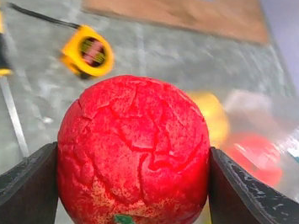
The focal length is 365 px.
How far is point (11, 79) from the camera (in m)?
0.375
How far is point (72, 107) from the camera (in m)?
0.139
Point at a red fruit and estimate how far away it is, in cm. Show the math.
Pixel: (132, 136)
Edges: (58, 162), (209, 162)
Span in the image = 209 - 58 = 151 px
Actual span ≈ 5.4 cm
Distance from the camera = focal length * actual span / span in the image = 365 * 5.4 / 151 = 13.1 cm
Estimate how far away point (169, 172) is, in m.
0.122
